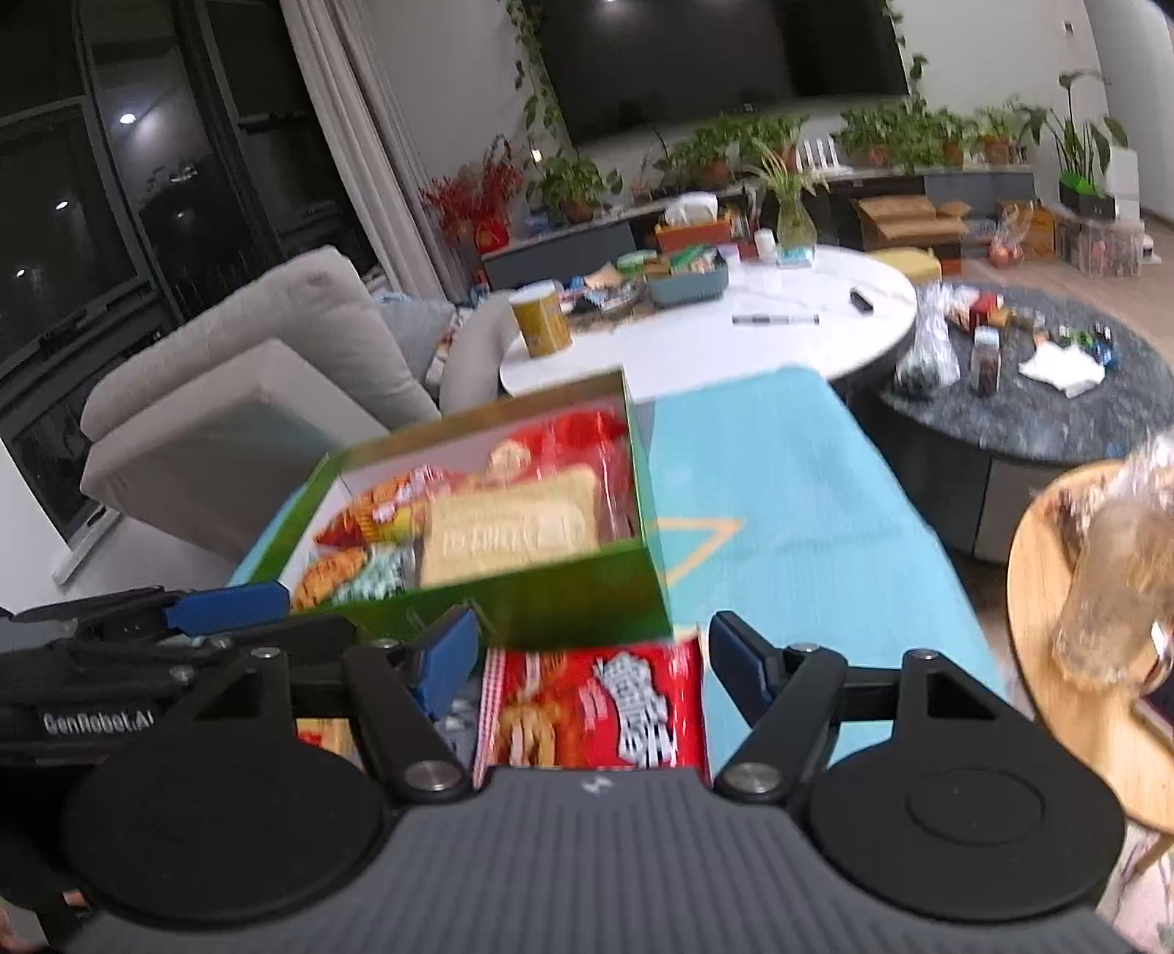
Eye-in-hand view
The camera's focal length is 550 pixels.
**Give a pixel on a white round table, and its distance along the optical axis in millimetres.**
734,346, 752 mm

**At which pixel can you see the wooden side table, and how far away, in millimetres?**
1037,618, 286 mm

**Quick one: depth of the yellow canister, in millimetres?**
about 901 mm

